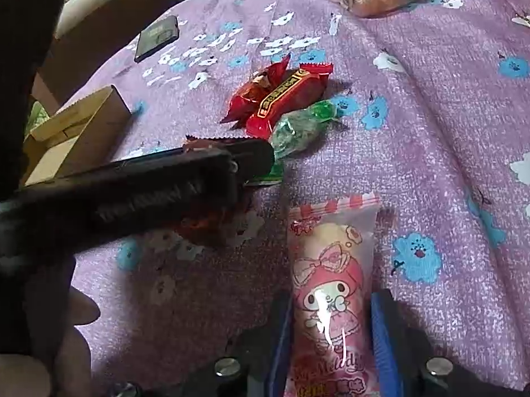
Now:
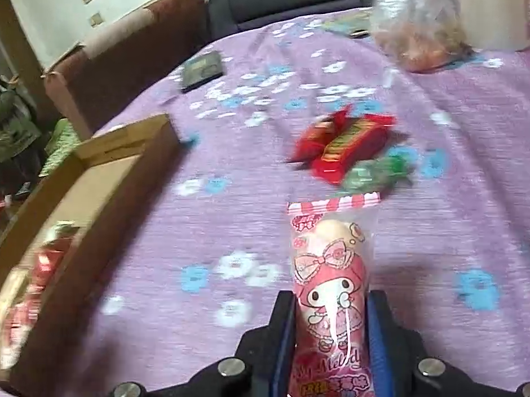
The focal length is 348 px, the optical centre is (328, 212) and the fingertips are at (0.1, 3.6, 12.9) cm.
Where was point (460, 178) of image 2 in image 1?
[402, 128]
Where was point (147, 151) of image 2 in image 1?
[90, 126]
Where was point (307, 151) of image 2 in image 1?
[241, 108]
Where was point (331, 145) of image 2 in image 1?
[266, 99]
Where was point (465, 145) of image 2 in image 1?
[409, 89]
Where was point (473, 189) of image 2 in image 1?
[415, 139]
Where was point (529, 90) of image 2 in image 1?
[491, 29]
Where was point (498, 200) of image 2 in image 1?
[443, 150]
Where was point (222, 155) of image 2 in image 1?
[165, 121]
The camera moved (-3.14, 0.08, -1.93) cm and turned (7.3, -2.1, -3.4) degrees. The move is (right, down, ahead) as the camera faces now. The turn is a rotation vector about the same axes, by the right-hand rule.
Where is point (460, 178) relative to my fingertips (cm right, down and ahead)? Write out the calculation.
Same point in image 1: (402, 128)
Lens distortion: too large to triangulate
Depth by eye ≈ 18.6 cm
Right of the camera ≈ 7.5 cm
Down from the camera ≈ -1.9 cm
From the fingertips = (right, down, depth) - fingertips = (7.5, -1.9, 18.6) - (0.1, 3.6, 12.9) = (7.4, -5.5, 5.7) cm
Between the fingers? no
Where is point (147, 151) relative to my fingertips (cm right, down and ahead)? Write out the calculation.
Same point in image 1: (90, 126)
Lens distortion: too large to triangulate
Depth by eye ≈ 29.3 cm
Right of the camera ≈ -17.1 cm
Down from the camera ≈ -5.8 cm
From the fingertips = (right, down, depth) - fingertips = (-17.1, -5.8, 29.3) - (0.1, 3.6, 12.9) = (-17.2, -9.4, 16.4) cm
Between the fingers? no
